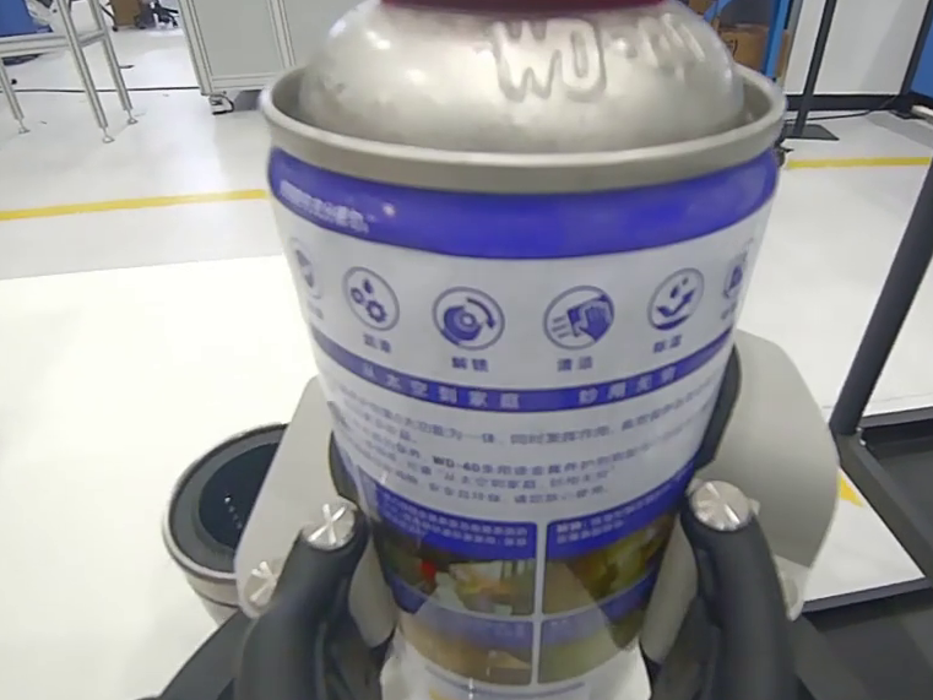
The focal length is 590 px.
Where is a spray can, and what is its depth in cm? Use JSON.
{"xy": [521, 197], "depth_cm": 5.3}
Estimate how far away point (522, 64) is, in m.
0.06
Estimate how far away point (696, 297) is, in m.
0.06
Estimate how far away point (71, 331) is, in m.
0.31
